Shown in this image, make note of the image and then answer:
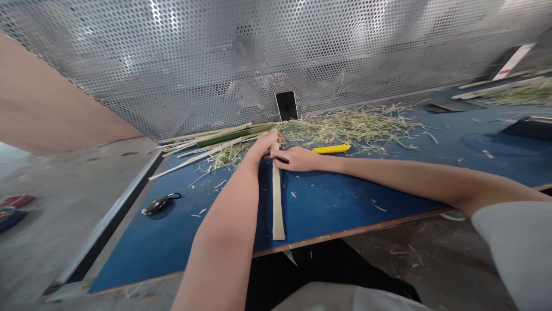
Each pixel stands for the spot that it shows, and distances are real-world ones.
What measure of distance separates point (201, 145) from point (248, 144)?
0.204 meters

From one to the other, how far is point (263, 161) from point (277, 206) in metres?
0.196

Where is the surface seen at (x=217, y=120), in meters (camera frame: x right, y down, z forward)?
(-0.257, -0.210, 0.612)

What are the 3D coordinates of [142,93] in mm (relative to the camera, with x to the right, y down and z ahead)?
(-461, -289, 470)

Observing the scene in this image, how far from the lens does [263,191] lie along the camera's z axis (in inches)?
13.41

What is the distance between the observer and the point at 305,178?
1.159 ft

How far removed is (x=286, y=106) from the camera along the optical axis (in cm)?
58.1

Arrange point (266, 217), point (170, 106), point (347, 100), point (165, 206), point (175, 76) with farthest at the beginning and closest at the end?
point (347, 100), point (170, 106), point (175, 76), point (165, 206), point (266, 217)

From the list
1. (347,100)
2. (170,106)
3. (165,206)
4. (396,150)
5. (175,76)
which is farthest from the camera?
(347,100)

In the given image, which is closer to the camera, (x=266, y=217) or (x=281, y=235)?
(x=281, y=235)

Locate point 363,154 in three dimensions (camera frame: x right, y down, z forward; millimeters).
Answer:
(271, -4, 399)

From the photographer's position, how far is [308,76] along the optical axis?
0.532m

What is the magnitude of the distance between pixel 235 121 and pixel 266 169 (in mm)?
385

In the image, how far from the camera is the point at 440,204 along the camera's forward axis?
0.267 metres

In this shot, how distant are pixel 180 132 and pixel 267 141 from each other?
0.479 meters

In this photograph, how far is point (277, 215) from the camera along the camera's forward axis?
275mm

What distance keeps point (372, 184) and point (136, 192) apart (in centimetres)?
71.5

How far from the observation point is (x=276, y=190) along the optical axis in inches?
12.57

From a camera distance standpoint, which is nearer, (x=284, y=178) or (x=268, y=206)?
(x=268, y=206)

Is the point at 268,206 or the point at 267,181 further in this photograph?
the point at 267,181

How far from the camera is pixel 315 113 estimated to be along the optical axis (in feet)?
2.150

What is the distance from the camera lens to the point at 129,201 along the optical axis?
16.74 inches

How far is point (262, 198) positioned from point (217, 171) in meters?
0.197
